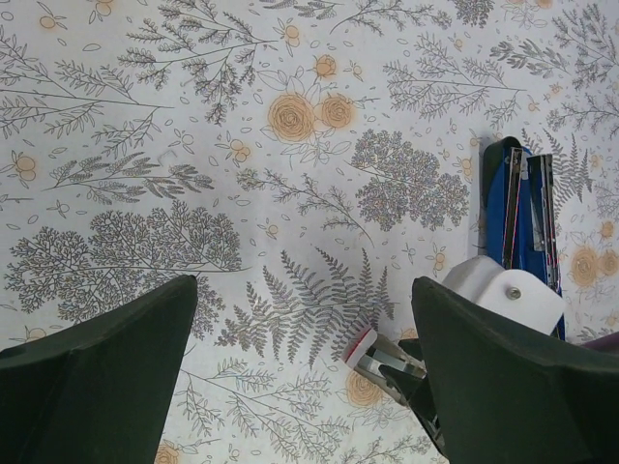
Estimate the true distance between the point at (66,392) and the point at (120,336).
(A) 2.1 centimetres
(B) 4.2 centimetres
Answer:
A
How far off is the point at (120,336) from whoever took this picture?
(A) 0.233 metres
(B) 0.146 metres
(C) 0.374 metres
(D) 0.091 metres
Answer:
D
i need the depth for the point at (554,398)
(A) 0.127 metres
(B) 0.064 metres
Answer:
B
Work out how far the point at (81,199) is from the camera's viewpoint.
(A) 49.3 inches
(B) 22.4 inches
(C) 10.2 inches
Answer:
C
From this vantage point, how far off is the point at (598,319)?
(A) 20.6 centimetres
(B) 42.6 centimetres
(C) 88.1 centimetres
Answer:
B
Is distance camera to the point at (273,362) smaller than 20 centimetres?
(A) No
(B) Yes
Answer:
A
